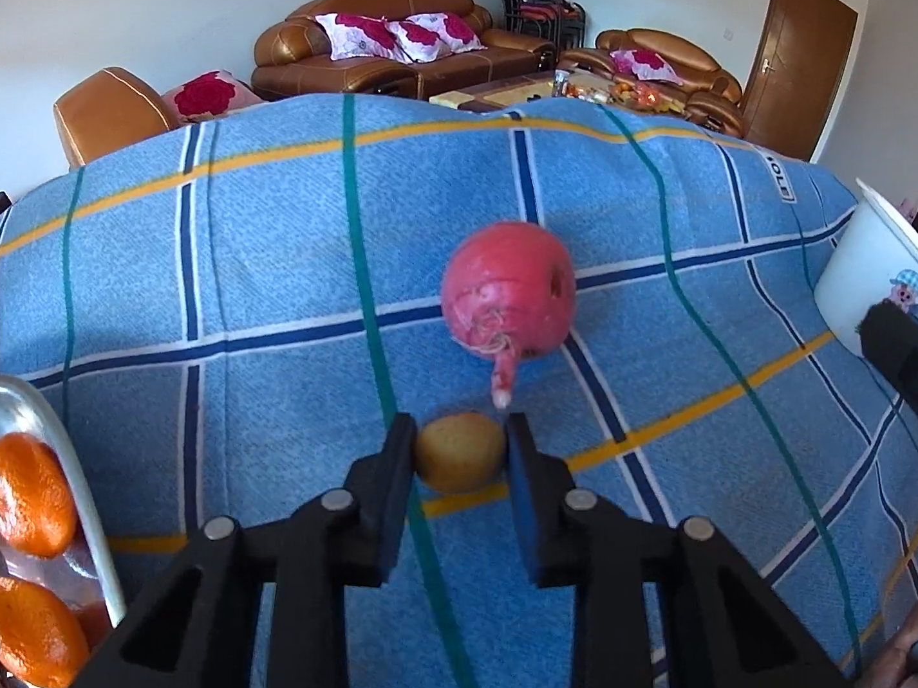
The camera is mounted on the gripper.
Query: From the small yellowish round fruit located at [461, 451], in which camera directions and by how much does the blue checked cloth located at [192, 303] lie? Left/right, up/down, forward/back please. [cm]
Result: left: 11.4, then up: 4.4, then forward: 3.7
Query: For the big pink-red radish located at [507, 283], the stationary target, which direction must the blue checked cloth located at [192, 303] be moved horizontally in the image?
Result: right
Query: Would you say the big pink-red radish located at [507, 283] is narrower than 9.6 cm? Yes or no?
Result: yes
